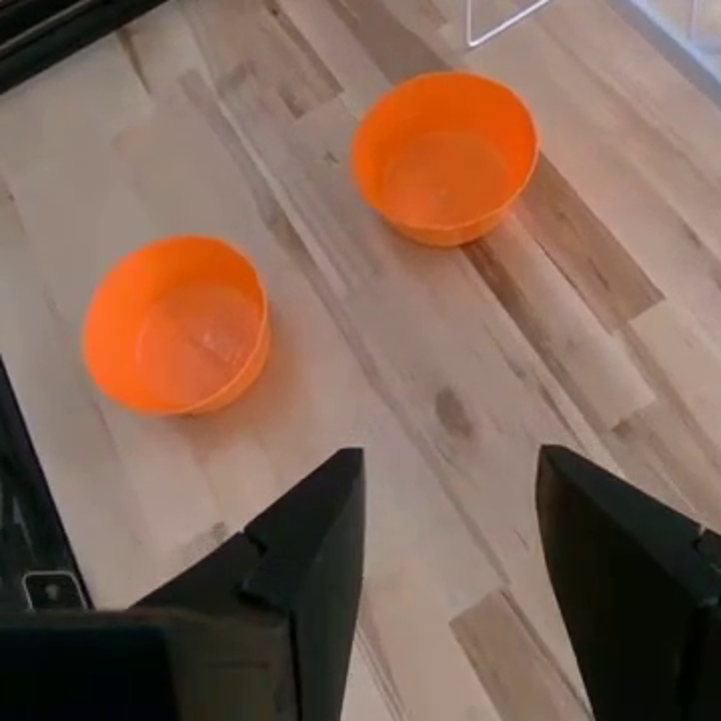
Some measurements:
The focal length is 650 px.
Q: How much does the wrist need to advance for the fingertips to be even with the orange bowl at (177,317), in millimetres? Leave out the unit.
A: 341
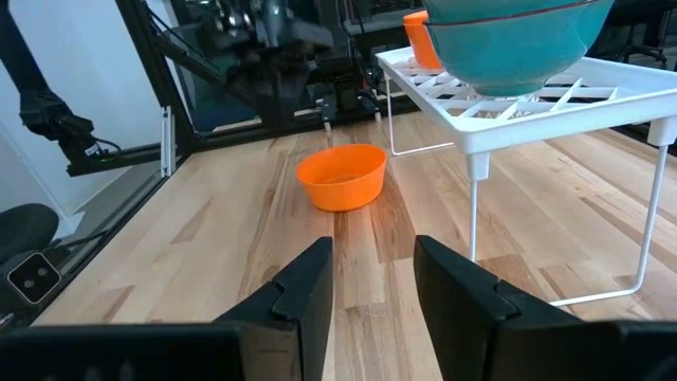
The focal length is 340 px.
Q: How much does the wrist need to advance for the fingertips to be even with the orange bowl at (342,173), in millimetres? Leave out the unit.
A: 384
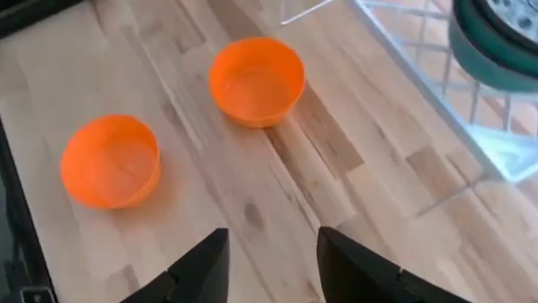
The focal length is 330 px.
Q: How much does the wrist need to advance for the fingertips to be even with the orange bowl at (111,156), in millimetres? Leave out the unit.
A: 329
